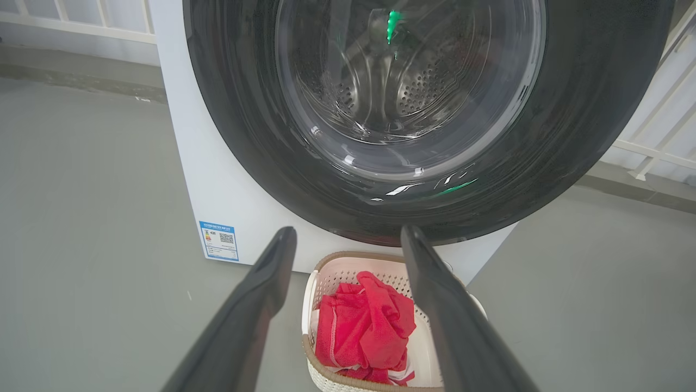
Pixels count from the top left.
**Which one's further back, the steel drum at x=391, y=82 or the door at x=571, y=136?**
The steel drum.

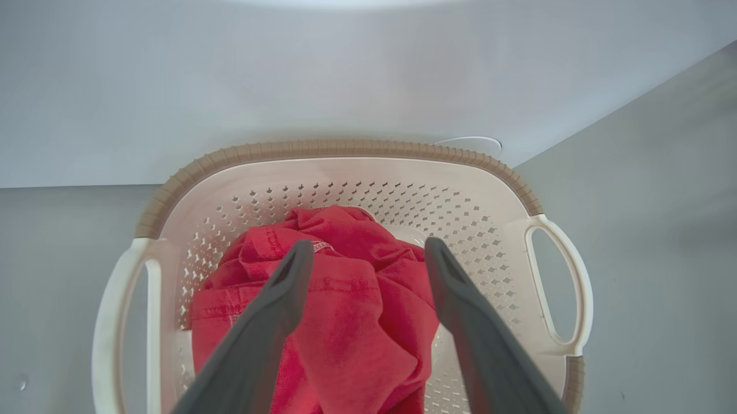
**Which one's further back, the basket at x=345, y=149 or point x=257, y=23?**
The basket at x=345, y=149.

